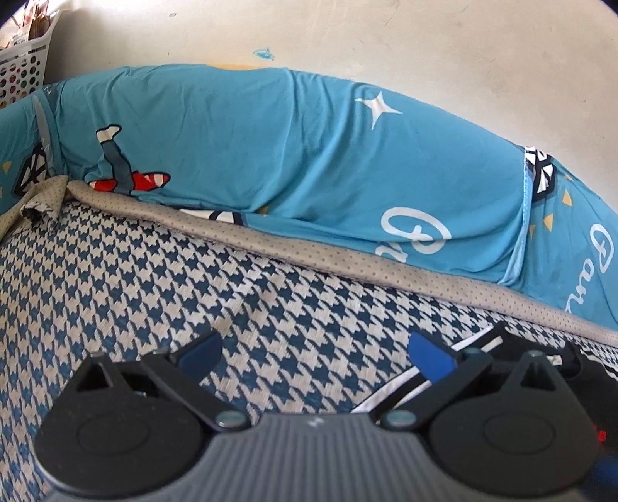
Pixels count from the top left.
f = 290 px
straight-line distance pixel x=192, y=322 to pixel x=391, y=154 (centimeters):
24
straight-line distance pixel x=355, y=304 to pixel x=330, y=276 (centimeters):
4
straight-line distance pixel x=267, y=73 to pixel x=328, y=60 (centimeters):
9
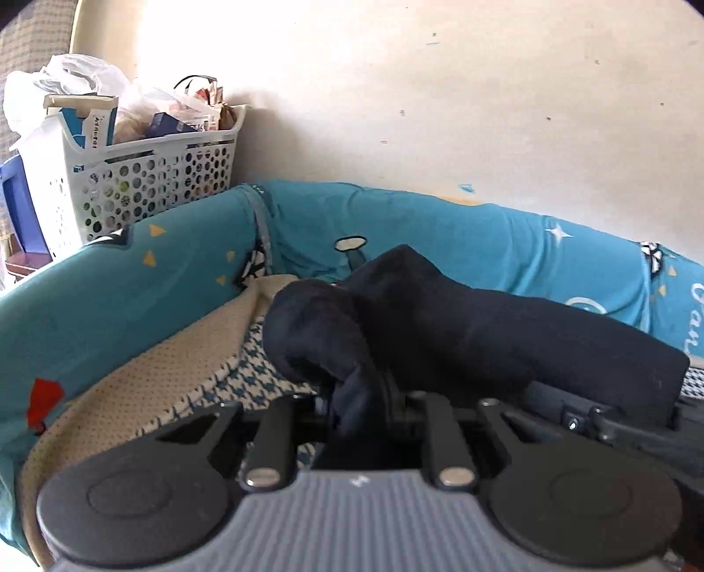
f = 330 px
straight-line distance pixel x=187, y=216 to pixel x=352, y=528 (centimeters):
45
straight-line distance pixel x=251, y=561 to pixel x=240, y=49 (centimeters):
78
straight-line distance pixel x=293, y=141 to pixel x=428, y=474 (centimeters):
64
